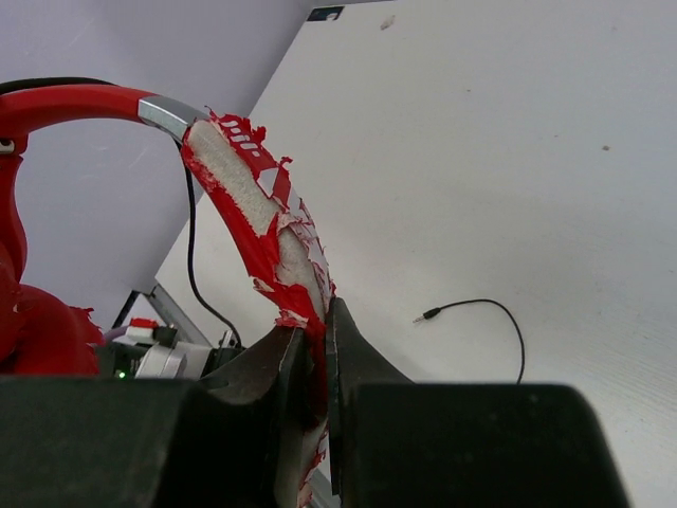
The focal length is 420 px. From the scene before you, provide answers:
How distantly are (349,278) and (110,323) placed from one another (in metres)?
0.635

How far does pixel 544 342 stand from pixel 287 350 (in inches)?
15.16

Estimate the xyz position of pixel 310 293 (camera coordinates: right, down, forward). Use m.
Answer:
(-0.008, 0.009, 0.111)

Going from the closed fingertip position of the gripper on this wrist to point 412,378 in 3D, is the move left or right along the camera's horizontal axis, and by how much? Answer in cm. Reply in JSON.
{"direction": "right", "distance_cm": 2.0}

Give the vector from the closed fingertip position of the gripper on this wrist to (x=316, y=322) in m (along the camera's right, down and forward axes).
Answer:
(0.000, 0.000, -0.037)

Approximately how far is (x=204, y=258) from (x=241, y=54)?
454 millimetres

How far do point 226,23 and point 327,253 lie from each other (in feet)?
1.875

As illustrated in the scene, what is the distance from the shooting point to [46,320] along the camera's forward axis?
0.505 ft

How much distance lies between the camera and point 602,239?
1.347 feet

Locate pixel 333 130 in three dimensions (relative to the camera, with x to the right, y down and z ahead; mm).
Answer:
(-9, -227, 726)

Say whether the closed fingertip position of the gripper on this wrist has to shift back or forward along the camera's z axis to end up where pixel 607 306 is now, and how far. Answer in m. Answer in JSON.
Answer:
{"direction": "forward", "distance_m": 0.237}

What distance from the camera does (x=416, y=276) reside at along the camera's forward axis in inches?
20.54

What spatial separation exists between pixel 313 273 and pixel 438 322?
1.303 ft

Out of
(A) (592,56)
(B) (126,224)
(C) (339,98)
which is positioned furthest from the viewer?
(B) (126,224)

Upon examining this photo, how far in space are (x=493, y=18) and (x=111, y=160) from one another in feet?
2.363

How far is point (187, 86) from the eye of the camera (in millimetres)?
847

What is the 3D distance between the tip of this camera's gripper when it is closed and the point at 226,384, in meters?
0.078

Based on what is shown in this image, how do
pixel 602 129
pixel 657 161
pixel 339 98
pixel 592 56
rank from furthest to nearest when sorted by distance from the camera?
pixel 339 98, pixel 592 56, pixel 602 129, pixel 657 161

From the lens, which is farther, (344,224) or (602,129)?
(344,224)

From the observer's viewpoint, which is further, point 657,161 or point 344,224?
point 344,224

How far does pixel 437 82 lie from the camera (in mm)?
620

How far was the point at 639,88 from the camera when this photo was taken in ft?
1.448

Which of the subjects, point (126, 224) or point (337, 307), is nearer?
point (337, 307)

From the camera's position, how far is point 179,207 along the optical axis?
93.1cm

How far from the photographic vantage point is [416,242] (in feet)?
1.772

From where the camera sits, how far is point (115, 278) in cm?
89.5

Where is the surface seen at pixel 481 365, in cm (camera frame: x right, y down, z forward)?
(15.1, 11.1, 43.6)
